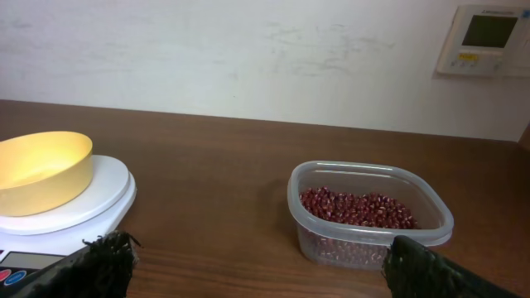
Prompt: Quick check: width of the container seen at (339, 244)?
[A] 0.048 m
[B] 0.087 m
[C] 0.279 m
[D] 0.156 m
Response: [D] 0.156 m

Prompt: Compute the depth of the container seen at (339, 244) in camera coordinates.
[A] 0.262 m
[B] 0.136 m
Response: [A] 0.262 m

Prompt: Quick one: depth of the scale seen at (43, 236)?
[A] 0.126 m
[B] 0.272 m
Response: [B] 0.272 m

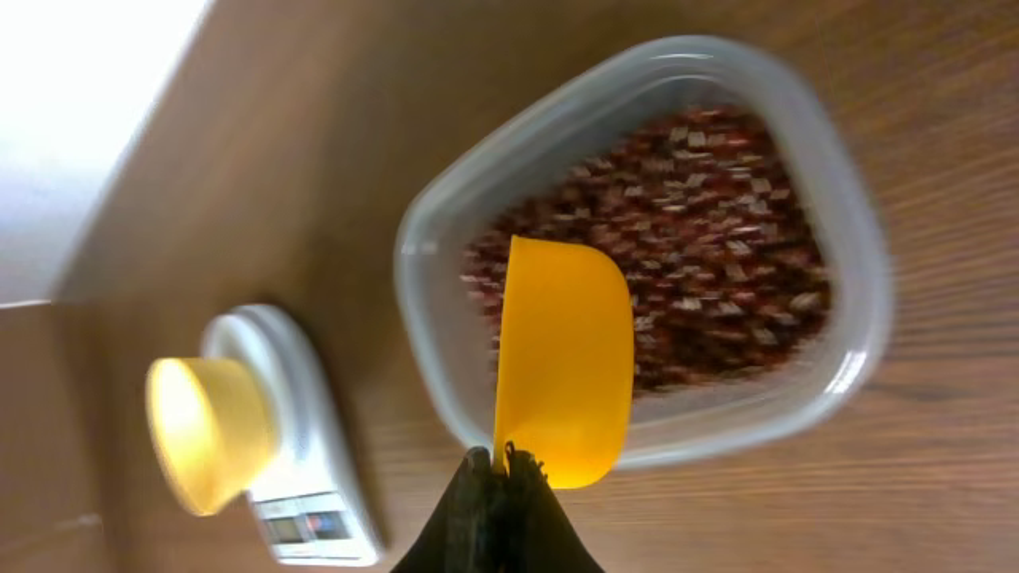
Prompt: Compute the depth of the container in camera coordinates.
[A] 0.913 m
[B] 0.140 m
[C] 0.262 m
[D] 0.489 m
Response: [B] 0.140 m

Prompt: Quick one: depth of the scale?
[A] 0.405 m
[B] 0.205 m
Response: [A] 0.405 m

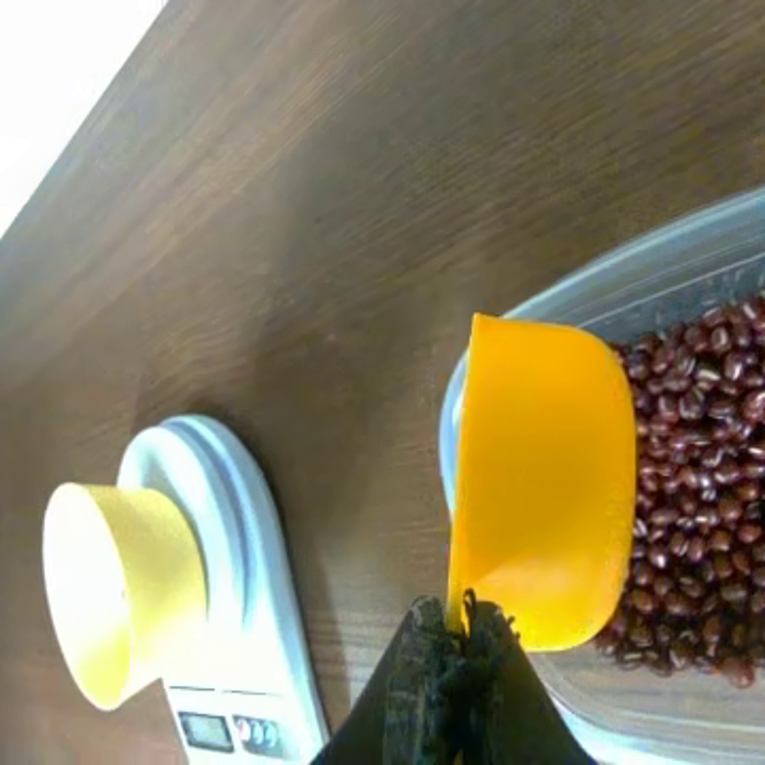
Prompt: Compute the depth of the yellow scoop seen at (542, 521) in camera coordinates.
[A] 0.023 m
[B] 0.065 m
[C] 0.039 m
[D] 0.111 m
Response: [D] 0.111 m

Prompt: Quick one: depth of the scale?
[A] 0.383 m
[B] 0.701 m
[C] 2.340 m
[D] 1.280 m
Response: [A] 0.383 m

